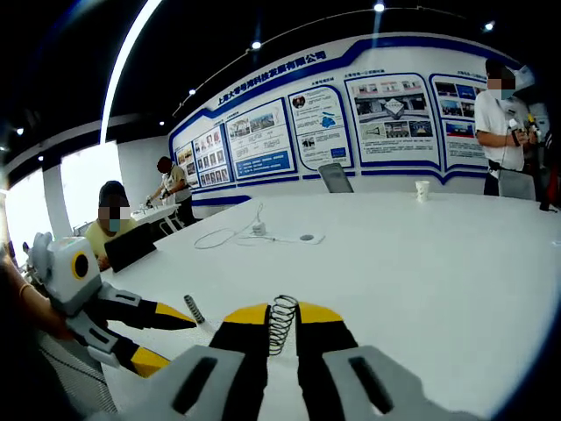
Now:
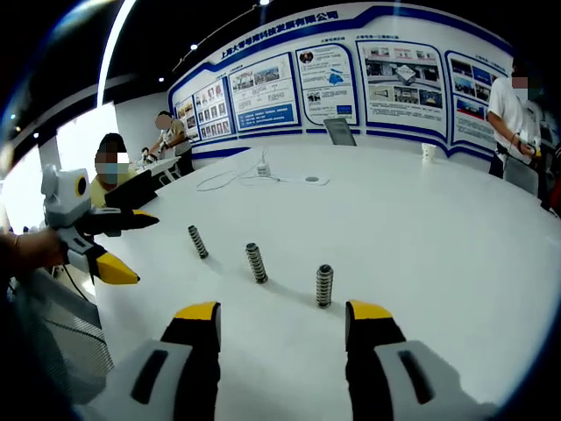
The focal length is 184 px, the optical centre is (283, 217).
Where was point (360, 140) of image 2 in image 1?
[356, 183]
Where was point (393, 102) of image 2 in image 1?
[384, 139]
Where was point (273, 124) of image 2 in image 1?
[270, 171]
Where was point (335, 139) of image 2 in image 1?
[330, 187]
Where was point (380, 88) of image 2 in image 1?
[371, 126]
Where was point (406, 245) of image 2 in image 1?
[399, 304]
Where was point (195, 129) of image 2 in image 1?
[195, 176]
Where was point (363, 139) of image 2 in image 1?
[358, 181]
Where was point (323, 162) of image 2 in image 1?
[318, 216]
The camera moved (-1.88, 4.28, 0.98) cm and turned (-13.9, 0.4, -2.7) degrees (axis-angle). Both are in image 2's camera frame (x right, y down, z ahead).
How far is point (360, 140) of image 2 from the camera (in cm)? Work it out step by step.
In image 1: (356, 183)
Lens distortion: too large to triangulate
Depth by eye ≈ 189.1 cm
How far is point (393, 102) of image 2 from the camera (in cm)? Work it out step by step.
In image 1: (384, 139)
Lens distortion: too large to triangulate
Depth by eye ≈ 142.1 cm
